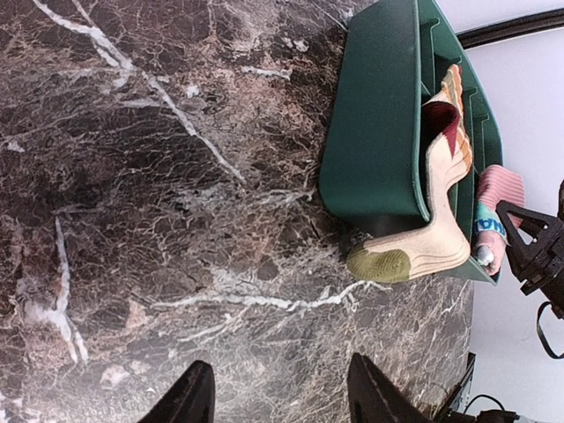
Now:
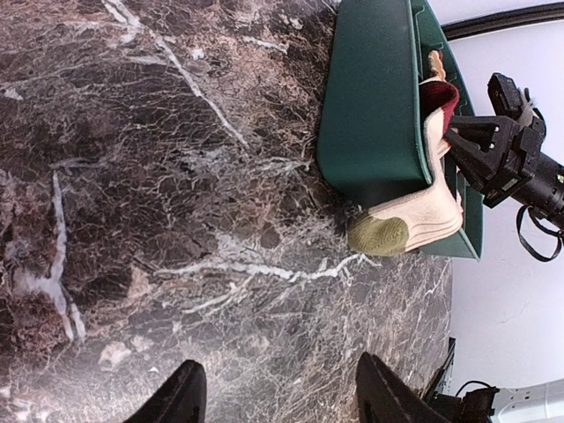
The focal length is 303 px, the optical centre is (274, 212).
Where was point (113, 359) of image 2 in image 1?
[113, 379]
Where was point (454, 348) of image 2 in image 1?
[473, 364]
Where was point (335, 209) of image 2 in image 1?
[340, 237]
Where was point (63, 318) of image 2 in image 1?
[69, 344]
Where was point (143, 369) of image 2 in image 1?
[140, 389]
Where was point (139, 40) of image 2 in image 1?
[132, 83]
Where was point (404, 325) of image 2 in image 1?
[416, 346]
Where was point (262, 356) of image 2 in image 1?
[257, 380]
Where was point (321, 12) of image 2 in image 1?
[329, 30]
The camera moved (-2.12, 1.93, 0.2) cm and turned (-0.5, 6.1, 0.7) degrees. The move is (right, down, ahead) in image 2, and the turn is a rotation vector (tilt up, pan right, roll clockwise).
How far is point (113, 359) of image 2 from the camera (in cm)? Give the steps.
Same point in image 1: (113, 379)
Lens distortion: too large to triangulate
Estimated depth ≈ 11.3 cm
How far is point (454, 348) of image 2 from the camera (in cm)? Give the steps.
Same point in image 1: (473, 364)
Lens distortion: too large to triangulate
Estimated depth ≈ 60.7 cm
